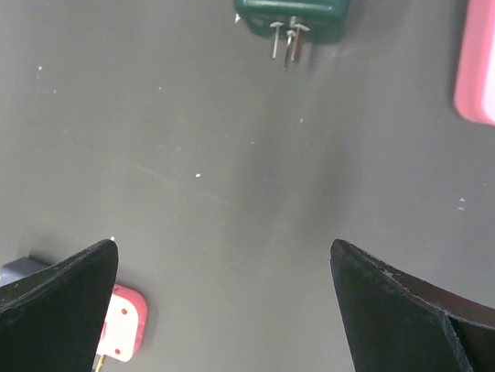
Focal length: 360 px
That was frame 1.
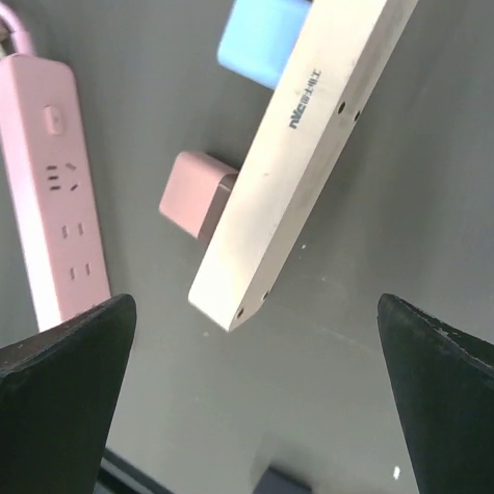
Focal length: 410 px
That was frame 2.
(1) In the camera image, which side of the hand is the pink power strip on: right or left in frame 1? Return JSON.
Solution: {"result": "right"}
